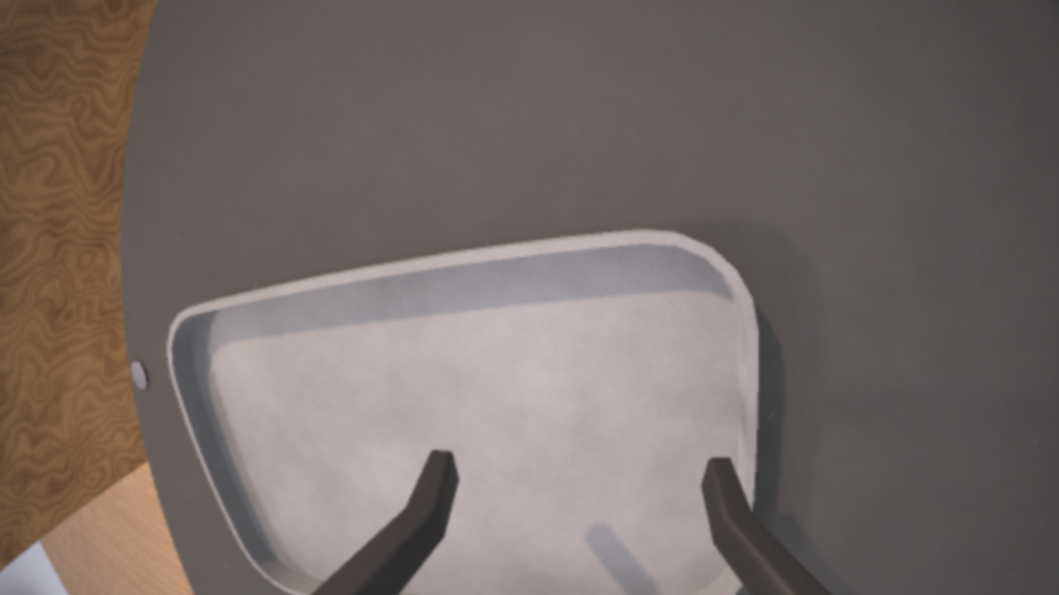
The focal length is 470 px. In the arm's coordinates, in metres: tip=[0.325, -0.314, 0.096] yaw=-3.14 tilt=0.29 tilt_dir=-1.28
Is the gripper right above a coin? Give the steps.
Coin: pixel (138, 374)
Where the gripper would land: (591, 413)
Offset right in the image ≈ -0.275 m
Offset up in the image ≈ -0.008 m (measured parallel to the ground, though from here the point appears above the landing spot)
Image right, in the arm's axes = (cos(yaw), sin(yaw)) = (cos(-3.14), sin(-3.14)) = (-1.000, -0.002)
Image up, in the arm's axes = (-sin(yaw), cos(yaw)) = (0.002, -1.000)
Move = offset right · image right + offset up · image up = -0.275 · (-1.000, -0.002) + (-0.008) · (0.002, -1.000) = (0.275, 0.009) m
Target = tip + move = (0.325, -0.314) + (0.275, 0.009) = (0.600, -0.305) m
Length of the move = √(0.275² + 0.009²) = 0.275 m
Lined up (within 0.02 m)? 0.275 ≥ 0.02, so no
